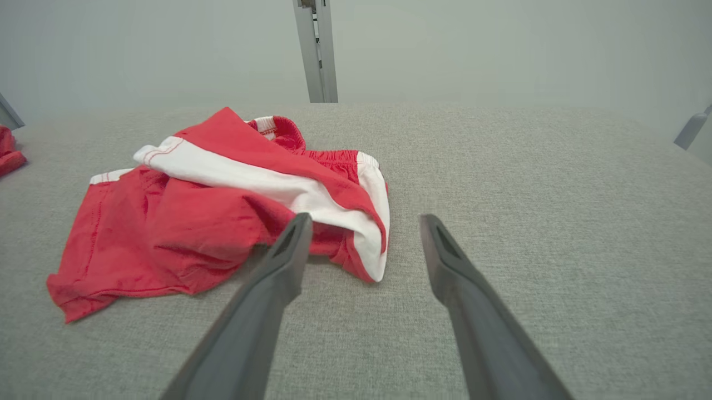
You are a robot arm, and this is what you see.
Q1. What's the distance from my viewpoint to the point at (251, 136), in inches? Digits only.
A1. 7.9

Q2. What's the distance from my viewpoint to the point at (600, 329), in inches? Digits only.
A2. 5.7

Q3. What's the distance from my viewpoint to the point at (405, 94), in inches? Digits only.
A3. 26.5

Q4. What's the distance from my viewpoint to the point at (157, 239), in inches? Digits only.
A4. 6.2

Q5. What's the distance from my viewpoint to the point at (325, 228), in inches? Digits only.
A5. 6.7

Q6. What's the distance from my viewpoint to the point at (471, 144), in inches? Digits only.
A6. 11.4

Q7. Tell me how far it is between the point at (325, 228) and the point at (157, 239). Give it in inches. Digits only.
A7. 3.8

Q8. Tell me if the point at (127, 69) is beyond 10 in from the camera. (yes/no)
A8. Yes

